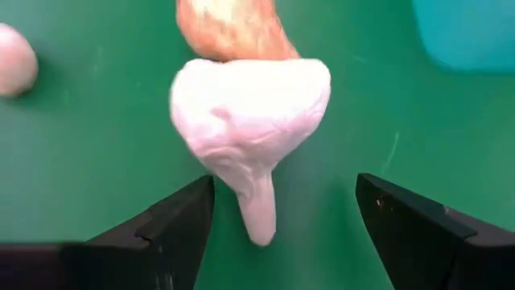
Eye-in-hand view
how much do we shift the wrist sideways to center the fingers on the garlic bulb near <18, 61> left: 4.4 inches
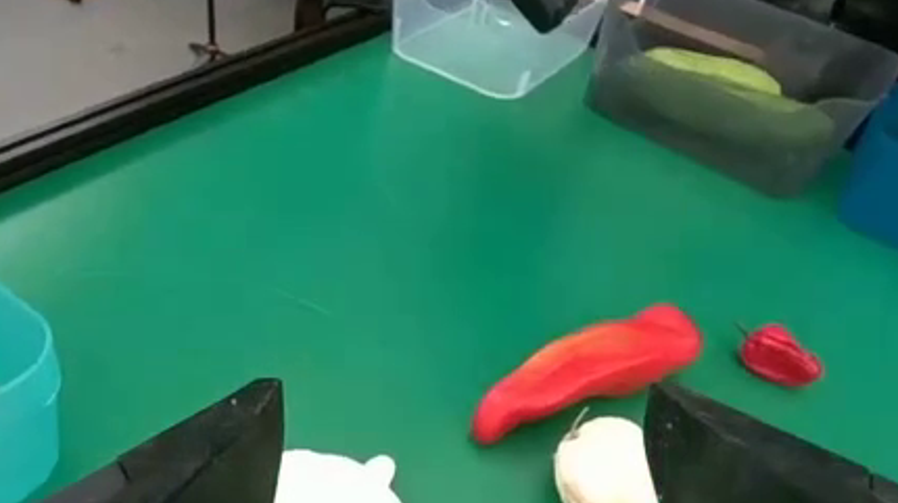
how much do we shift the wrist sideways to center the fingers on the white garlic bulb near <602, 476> right: 2.8 inches
